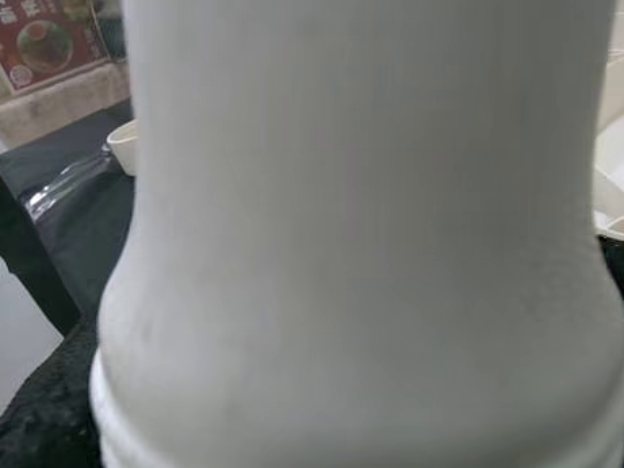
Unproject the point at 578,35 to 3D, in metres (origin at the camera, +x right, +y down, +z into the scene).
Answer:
(0.031, -0.023, 0.062)

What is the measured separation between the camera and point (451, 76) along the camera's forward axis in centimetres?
5.7

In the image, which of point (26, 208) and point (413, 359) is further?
point (26, 208)

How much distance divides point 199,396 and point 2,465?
0.02 metres

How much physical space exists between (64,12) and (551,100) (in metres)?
1.17

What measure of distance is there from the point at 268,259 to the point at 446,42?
0.097ft

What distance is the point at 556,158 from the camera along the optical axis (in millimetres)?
65

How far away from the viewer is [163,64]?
0.06 meters

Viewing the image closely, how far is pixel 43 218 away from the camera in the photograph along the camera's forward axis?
0.49 meters

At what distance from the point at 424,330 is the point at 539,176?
0.075ft

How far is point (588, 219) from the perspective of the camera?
0.07 metres

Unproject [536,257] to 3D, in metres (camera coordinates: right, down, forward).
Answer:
(0.027, 0.003, 0.065)

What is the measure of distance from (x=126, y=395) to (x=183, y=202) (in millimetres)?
23

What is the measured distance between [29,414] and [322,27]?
5.3 centimetres

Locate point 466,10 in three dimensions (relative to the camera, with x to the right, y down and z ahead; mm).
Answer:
(16, -23, 55)

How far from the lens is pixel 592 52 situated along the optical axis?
6.6 cm

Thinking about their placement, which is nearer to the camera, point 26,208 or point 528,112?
point 528,112

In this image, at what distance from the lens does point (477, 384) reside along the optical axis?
2.37 inches

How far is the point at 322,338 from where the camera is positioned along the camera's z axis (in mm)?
61

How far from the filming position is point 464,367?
0.199ft
